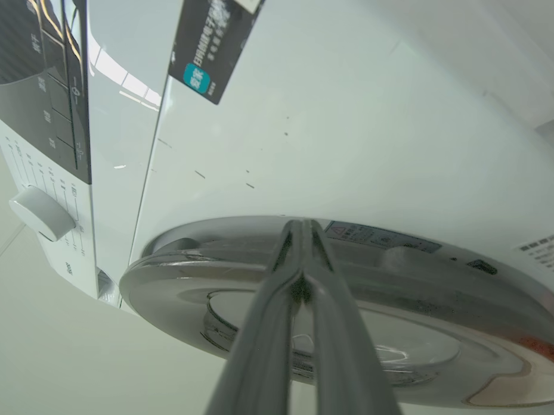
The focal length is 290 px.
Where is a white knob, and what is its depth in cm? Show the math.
Pixel: (36, 209)
Endpoints: (20, 192), (63, 235)
Apparent size = sqrt((63 - 20)^2 + (235 - 192)^2) = 61 px
Actual size: about 5.0 cm
Distance from the camera = focal length * actual size / apparent size = 290 * 5.0 / 61 = 23.8 cm
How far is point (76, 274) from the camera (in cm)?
36.5
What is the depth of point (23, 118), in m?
0.18
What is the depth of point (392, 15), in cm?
10.2
